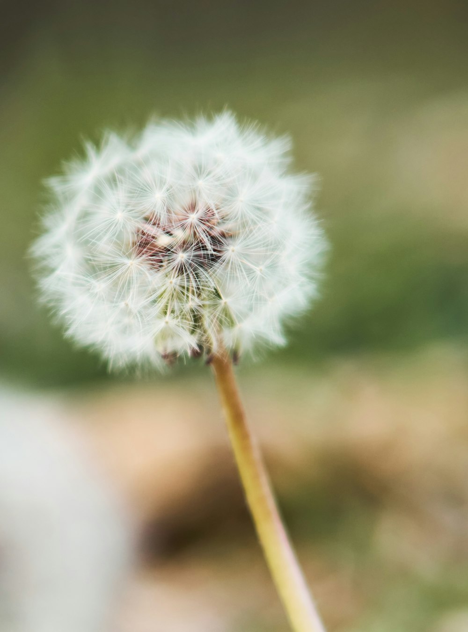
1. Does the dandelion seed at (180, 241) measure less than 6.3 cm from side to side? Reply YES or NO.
YES
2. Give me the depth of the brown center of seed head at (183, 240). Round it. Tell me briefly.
10 cm.
